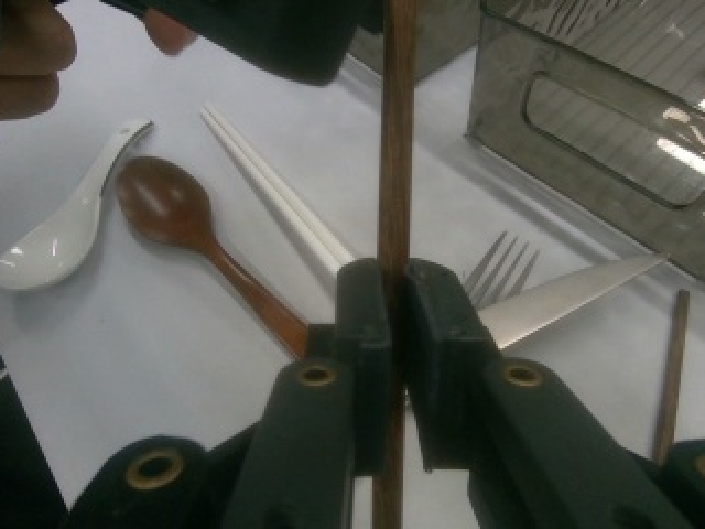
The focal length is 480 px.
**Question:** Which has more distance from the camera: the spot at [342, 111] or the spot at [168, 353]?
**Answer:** spot at [342, 111]

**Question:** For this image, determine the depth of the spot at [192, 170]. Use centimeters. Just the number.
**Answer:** 27.9

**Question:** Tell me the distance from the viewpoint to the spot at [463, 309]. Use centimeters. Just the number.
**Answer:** 8.0

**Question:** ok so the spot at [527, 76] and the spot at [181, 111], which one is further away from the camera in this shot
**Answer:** spot at [181, 111]

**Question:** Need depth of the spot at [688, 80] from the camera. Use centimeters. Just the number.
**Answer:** 27.3

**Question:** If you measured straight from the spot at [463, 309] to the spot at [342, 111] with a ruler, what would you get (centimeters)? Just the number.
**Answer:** 23.5

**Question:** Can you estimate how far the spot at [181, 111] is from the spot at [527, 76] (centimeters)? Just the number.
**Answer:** 21.0

